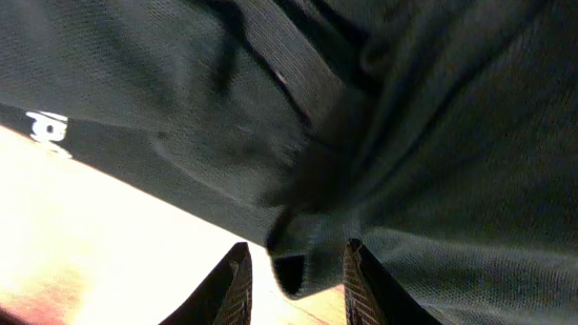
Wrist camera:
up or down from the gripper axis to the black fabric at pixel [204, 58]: Up.
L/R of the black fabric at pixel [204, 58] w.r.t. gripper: Left.
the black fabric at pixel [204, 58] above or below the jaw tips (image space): Above.
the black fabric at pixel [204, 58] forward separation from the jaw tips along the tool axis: 0.011 meters.
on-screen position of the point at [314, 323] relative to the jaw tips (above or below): Below.
